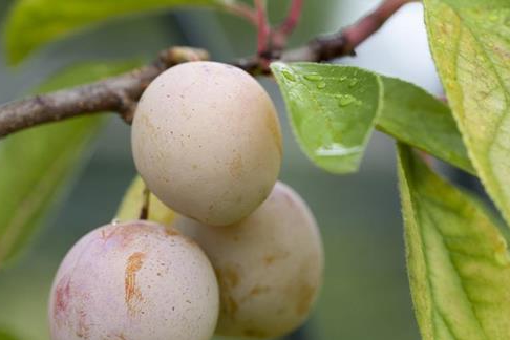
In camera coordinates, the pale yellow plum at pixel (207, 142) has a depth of 275 millimetres.
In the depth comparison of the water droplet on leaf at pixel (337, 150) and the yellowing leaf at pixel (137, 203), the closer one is the water droplet on leaf.
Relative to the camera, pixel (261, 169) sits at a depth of 278 millimetres.
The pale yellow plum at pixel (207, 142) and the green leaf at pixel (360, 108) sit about 39 millimetres from each other.
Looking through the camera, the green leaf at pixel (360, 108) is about 248 millimetres away.
